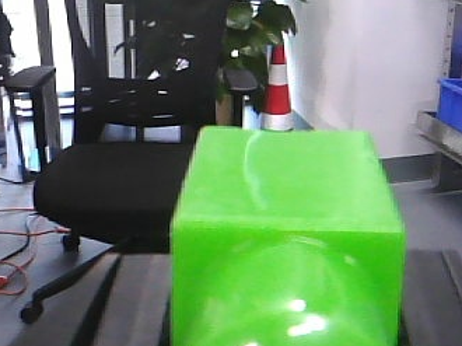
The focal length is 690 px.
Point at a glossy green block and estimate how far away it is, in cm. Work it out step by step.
Location: (287, 202)
Endpoints: (171, 296), (401, 296)
Size in pixels = 401 − 171 = 230 px
True size ≈ 2.9 cm
Depth = focal length × true size / size in pixels = 690 × 2.9 / 230 = 8.7 cm
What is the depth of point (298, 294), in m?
0.082
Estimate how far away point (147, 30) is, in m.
2.100
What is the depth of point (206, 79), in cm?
213.5
